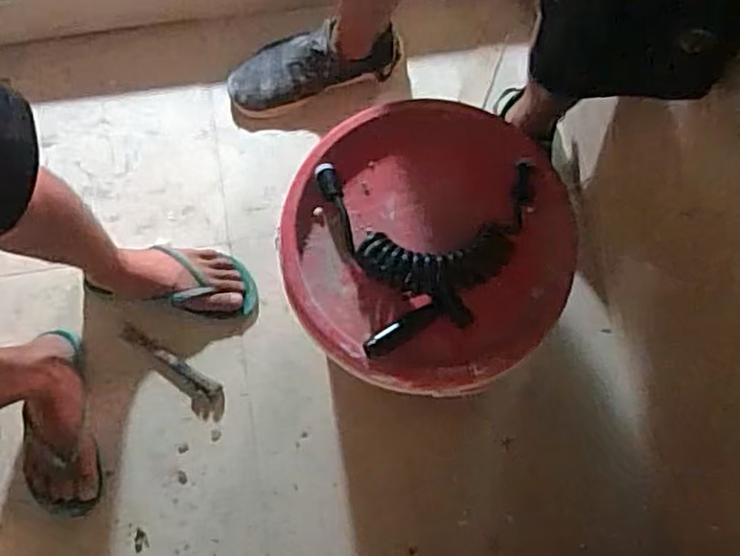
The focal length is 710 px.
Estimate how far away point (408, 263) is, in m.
0.696
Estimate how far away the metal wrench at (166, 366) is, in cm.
104.1
